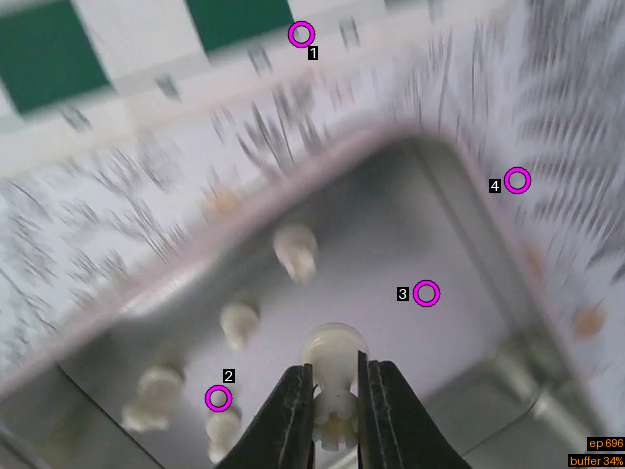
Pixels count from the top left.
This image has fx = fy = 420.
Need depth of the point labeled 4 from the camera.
19.1 centimeters.
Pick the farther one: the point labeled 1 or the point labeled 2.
My answer is the point labeled 2.
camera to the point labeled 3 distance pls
19.8 centimeters.
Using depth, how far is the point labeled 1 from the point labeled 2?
~16.5 centimeters
